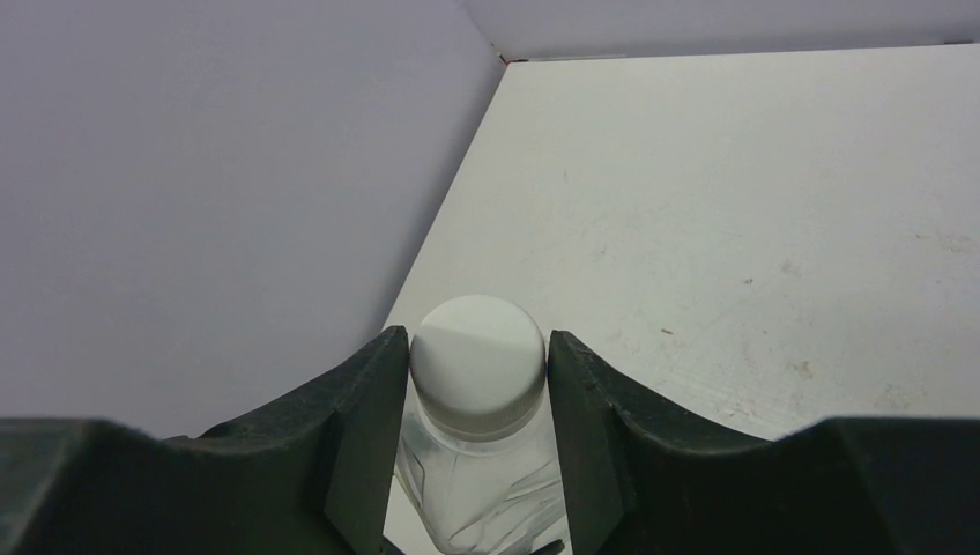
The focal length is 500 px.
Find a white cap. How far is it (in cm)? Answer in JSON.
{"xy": [477, 343], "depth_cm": 14.8}
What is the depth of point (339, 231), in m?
0.667
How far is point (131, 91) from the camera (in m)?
0.464
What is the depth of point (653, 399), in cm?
9.1
